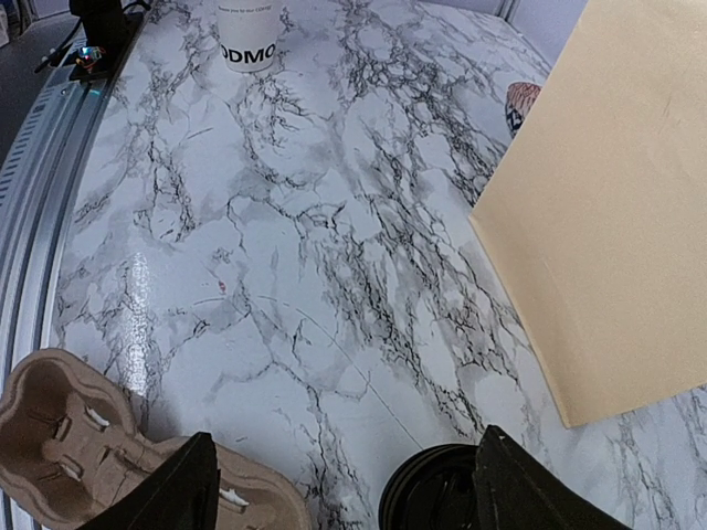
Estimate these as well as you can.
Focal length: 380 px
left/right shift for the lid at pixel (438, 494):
5.6cm right
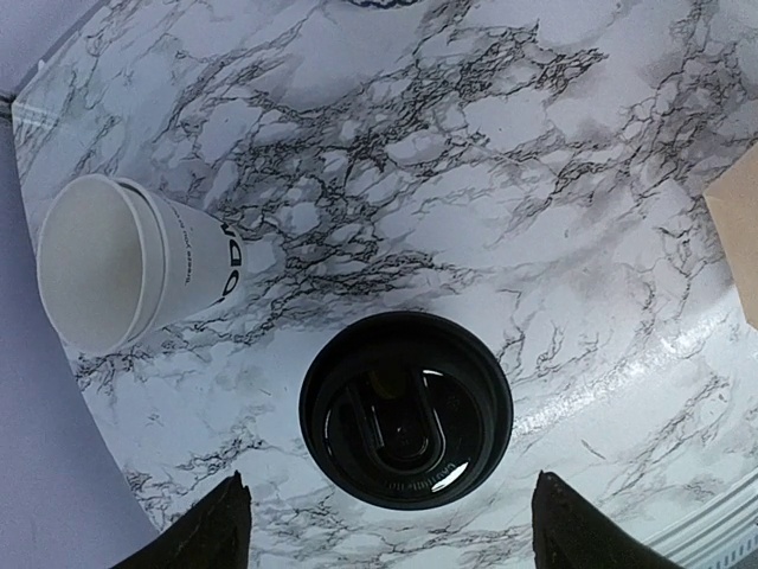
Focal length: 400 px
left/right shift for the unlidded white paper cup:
12.4cm left
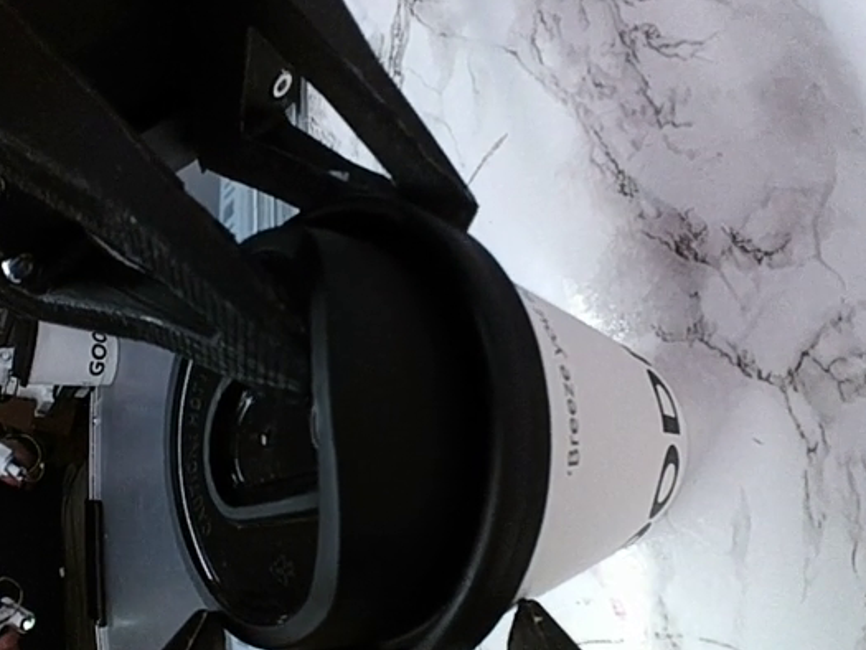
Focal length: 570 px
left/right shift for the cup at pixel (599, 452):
3.9cm right
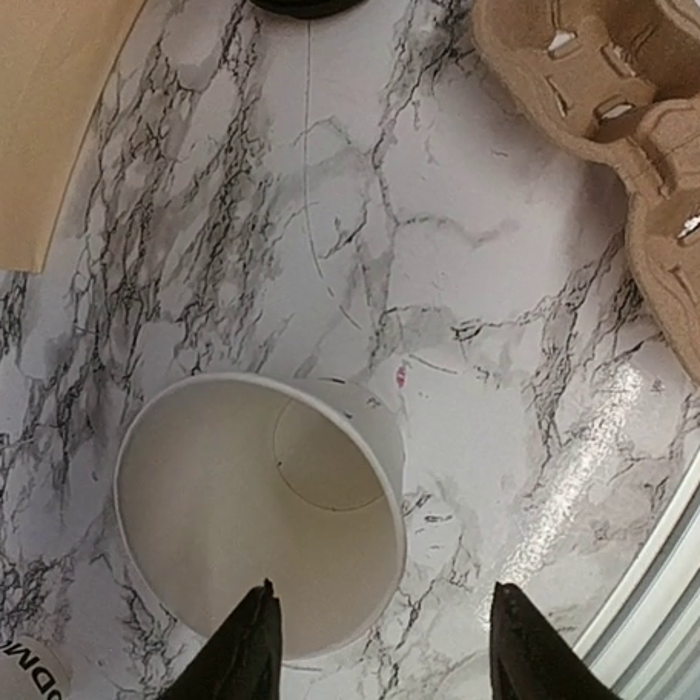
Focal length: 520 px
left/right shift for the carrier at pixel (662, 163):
11.0cm right
